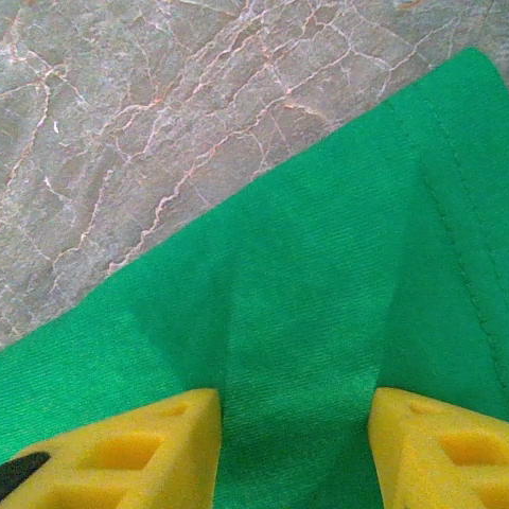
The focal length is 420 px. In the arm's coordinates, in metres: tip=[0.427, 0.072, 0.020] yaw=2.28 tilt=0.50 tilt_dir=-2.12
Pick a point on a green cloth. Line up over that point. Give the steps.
Green cloth: pixel (376, 234)
Where the gripper would land: (297, 406)
Gap right in the image ≈ 0.018 m
Gap up in the image ≈ 0.039 m
Image right, in the arm's axes = (cos(yaw), sin(yaw)) = (cos(2.28), sin(2.28)) = (-0.651, 0.759)
Image up, in the arm's axes = (-sin(yaw), cos(yaw)) = (-0.759, -0.651)
Move = gap right × image right + gap up × image up = 0.018 × (-0.651, 0.759) + 0.039 × (-0.759, -0.651) = (-0.041, -0.012) m
Target = tip + move = (0.427, 0.072) + (-0.041, -0.012) = (0.386, 0.060) m
Distance to move = √((-0.041)² + (-0.012)²) = 0.043 m
Lined up already (within 0.02 m)? 0.043 ≥ 0.02, so no
